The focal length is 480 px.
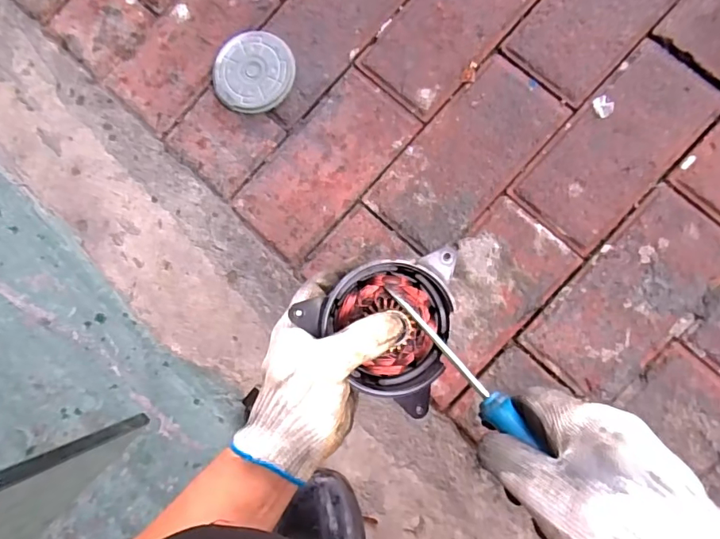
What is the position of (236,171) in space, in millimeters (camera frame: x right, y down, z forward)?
(-151, -119, 579)

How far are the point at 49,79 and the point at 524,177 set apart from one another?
617 millimetres

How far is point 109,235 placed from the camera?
0.586m

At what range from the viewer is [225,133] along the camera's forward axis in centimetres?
58.3

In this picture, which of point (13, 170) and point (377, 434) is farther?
point (13, 170)

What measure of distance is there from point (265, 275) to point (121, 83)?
32.1 cm

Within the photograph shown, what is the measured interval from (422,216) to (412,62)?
0.603 ft

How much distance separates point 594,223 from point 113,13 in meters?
0.654

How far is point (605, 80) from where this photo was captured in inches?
21.47

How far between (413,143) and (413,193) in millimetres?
61

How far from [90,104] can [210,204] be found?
219 mm

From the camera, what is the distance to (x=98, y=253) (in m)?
0.583

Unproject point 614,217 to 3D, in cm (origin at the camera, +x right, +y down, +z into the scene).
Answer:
(27.4, -5.6, 53.3)

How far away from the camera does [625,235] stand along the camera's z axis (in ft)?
1.734

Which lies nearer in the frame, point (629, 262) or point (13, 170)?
point (629, 262)

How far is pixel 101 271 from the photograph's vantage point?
0.576 m

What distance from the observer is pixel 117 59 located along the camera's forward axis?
24.31 inches

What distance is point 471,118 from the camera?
0.555 meters

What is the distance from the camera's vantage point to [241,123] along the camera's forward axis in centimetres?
58.2

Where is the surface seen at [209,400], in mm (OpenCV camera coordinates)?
(-173, 151, 547)

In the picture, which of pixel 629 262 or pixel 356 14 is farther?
pixel 356 14
